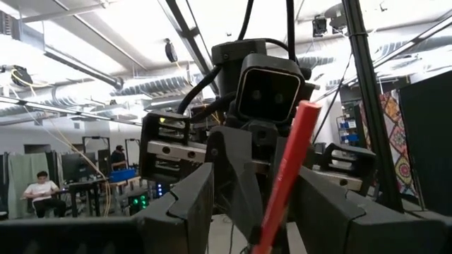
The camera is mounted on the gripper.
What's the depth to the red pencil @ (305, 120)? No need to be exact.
The depth is 8cm.
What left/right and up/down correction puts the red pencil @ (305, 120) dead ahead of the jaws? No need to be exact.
Approximately 2cm to the right and 3cm up.
